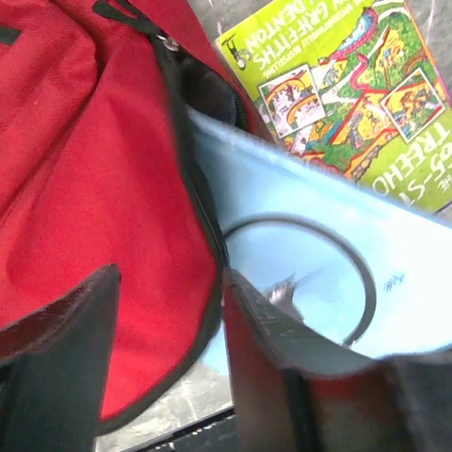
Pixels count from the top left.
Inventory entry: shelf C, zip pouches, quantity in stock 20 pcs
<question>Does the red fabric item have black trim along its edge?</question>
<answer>Yes, it has black trim.</answer>
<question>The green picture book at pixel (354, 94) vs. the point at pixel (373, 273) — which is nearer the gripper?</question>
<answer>point at pixel (373, 273)</answer>
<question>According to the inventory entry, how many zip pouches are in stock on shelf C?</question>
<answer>20 pcs</answer>
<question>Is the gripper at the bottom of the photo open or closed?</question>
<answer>The gripper is open.</answer>
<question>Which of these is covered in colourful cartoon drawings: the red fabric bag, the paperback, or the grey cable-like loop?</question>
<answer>Paperback</answer>
